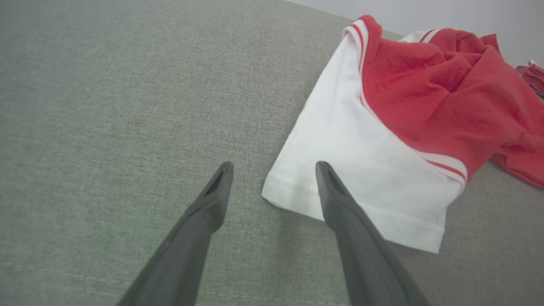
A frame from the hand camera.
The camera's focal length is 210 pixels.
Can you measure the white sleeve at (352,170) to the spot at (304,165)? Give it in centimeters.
3.1 cm.
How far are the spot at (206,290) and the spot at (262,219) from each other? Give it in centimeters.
4.8 cm.
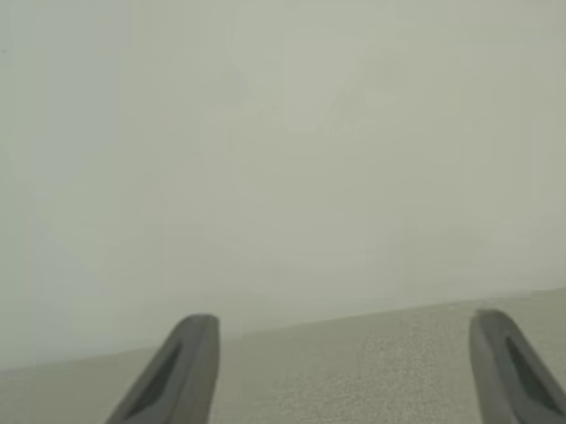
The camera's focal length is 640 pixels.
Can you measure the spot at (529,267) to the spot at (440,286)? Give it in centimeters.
8.5 cm.
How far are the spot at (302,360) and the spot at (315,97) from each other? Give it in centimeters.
25.6 cm.
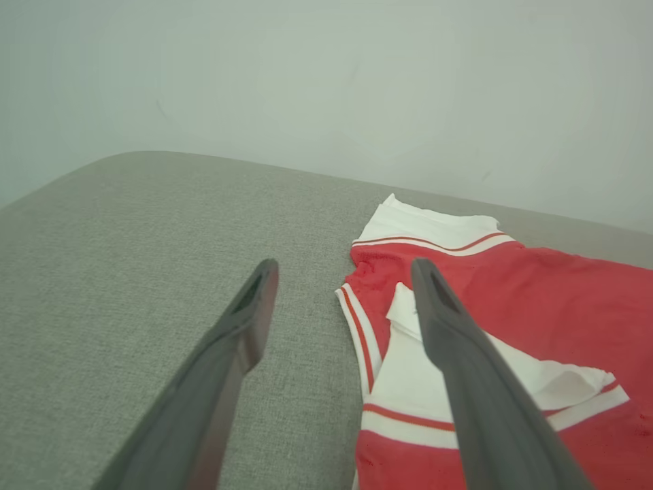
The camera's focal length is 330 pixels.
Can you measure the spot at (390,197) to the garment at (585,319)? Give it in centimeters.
22.5 cm.
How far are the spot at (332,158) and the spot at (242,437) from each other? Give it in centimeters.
51.3 cm.
